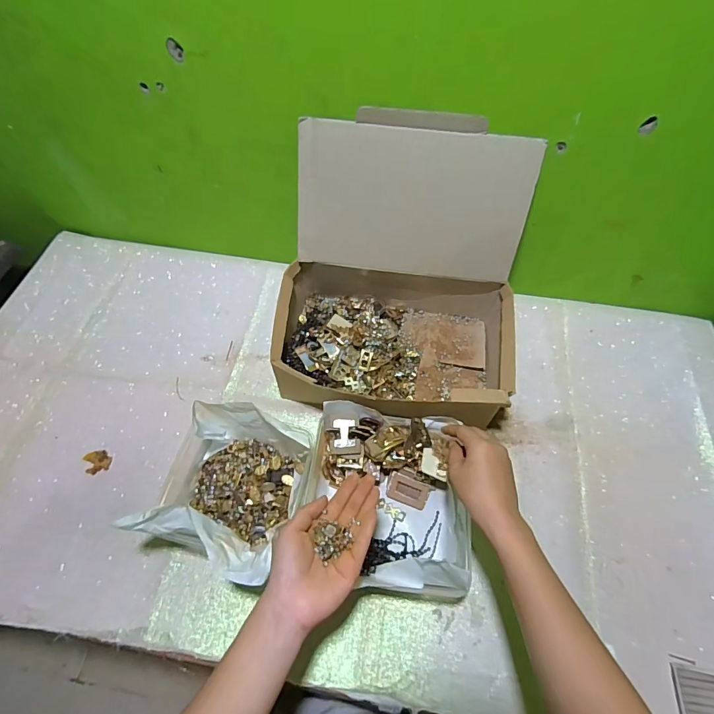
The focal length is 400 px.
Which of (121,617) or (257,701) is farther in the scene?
(121,617)

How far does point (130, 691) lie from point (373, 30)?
56.81 inches

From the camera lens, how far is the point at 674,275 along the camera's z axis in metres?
0.65

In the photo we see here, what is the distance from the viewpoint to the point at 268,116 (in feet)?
1.69

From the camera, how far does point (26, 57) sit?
1.703 ft

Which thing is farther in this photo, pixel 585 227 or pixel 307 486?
pixel 585 227

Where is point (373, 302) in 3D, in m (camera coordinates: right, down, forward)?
(0.027, -0.087, 0.648)

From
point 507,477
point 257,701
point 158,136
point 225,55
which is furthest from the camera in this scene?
point 158,136

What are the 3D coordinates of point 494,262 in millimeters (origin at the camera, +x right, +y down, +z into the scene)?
(197, -136, 578)

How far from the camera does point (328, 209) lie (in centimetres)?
57.9

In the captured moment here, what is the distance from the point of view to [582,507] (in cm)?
54.4

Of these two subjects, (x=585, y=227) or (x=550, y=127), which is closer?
(x=550, y=127)

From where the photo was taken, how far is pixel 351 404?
1.709 ft

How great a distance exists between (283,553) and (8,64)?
0.71 m

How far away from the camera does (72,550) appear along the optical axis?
513 millimetres

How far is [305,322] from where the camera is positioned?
0.67 metres

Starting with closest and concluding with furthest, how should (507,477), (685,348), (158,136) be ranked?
(507,477), (158,136), (685,348)

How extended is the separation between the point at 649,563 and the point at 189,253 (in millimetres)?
854

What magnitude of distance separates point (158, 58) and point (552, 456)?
725 mm

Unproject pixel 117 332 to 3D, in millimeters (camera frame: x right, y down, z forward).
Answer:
(-397, -41, 669)

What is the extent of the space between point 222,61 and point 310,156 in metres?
0.14

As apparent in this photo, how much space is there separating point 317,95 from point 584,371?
55.9 centimetres

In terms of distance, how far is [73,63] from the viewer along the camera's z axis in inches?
20.29
